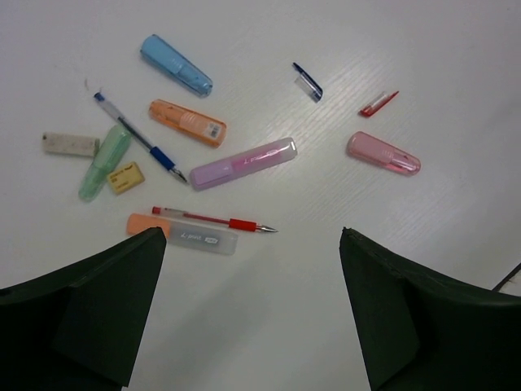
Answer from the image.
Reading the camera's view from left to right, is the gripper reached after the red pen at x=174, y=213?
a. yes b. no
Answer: a
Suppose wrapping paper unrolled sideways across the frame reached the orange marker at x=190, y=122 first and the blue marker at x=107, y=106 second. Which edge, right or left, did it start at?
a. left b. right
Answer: b
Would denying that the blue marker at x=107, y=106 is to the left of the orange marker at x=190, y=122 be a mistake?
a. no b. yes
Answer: b
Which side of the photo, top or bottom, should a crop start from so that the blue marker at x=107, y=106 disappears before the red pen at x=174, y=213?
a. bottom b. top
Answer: b
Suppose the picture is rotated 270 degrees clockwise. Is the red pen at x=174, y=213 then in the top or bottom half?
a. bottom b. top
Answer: a
